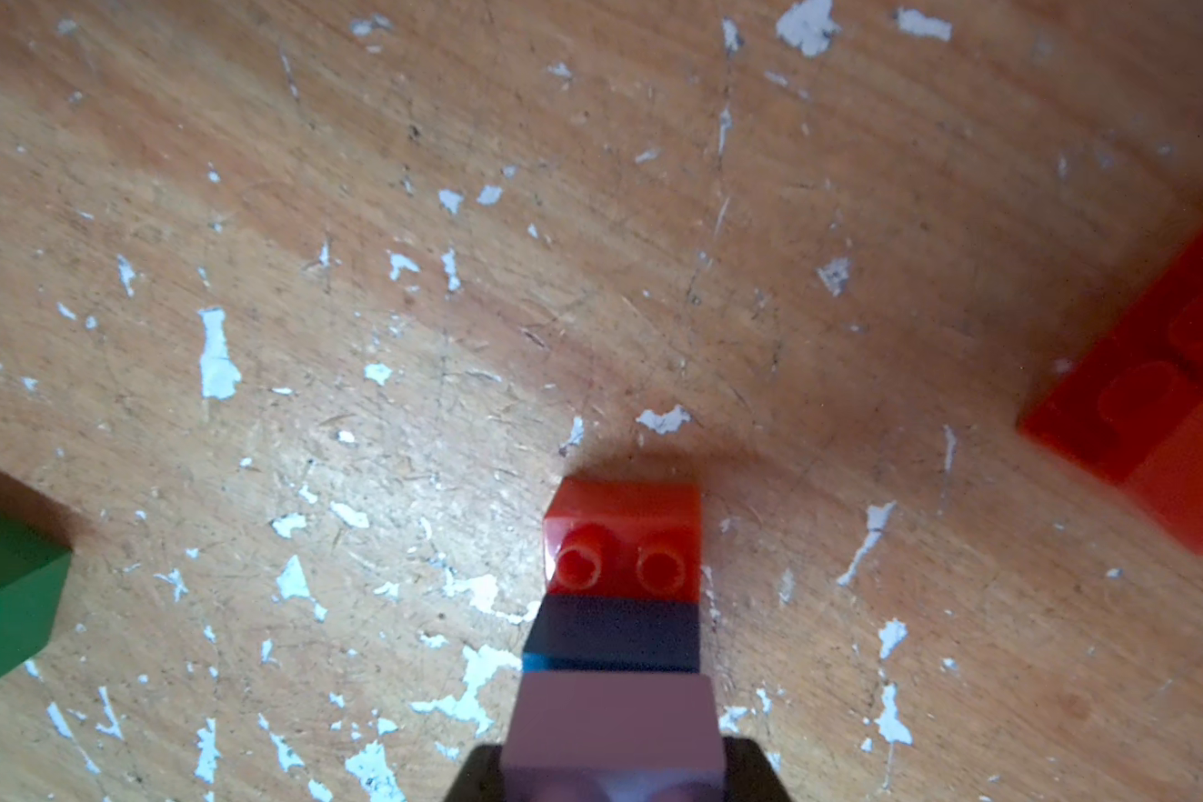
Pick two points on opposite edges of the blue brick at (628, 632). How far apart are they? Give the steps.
Physical size ~ 3.1 cm
Opposite edges: (529, 632), (699, 632)
Size in the image = 699 - 529 = 170 px
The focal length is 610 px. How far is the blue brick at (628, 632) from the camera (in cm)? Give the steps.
Distance = focal length * physical size / size in the image = 610 * 3.1 / 170 = 11.1 cm
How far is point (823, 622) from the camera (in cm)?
14.4
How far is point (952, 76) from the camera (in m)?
0.114
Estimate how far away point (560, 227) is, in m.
0.126
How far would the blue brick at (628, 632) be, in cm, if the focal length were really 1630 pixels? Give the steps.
Distance = focal length * physical size / size in the image = 1630 * 3.1 / 170 = 29.7 cm
